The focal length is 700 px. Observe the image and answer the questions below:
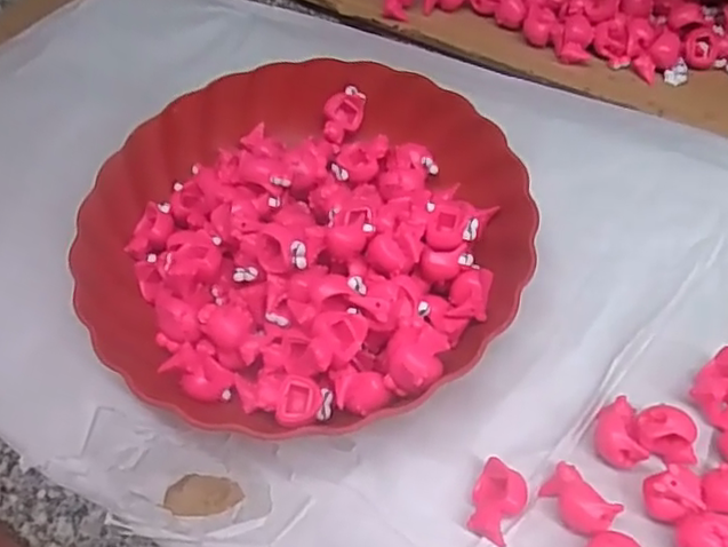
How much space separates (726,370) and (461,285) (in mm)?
135

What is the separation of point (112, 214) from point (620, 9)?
0.36 m

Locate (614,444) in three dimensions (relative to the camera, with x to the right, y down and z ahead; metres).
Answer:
(0.115, 0.079, 0.325)

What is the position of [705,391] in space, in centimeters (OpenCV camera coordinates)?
(16.3, 5.7, 33.7)

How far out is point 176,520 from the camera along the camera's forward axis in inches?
13.14

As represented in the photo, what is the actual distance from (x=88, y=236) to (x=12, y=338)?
0.07 m

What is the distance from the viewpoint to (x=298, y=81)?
0.46 meters

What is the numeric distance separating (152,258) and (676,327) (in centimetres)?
29.0

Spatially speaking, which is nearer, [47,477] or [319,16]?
[47,477]

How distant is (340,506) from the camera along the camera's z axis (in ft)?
1.10

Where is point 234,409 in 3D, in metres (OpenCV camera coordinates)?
(-0.066, 0.069, 0.358)

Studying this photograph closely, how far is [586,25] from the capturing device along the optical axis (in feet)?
1.58

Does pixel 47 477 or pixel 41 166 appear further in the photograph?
pixel 41 166

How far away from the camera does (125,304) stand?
380 millimetres

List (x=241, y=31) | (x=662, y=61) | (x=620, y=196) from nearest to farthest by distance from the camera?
(x=620, y=196) → (x=662, y=61) → (x=241, y=31)

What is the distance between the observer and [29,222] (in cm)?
43.1

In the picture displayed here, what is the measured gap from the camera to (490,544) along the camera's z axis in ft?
1.05

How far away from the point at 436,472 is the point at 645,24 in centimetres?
33.6

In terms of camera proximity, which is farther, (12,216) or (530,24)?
(530,24)

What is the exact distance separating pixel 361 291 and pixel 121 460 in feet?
0.49

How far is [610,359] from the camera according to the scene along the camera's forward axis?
0.36 m

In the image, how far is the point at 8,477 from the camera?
0.36 metres

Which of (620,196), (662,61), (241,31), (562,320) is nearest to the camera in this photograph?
(562,320)
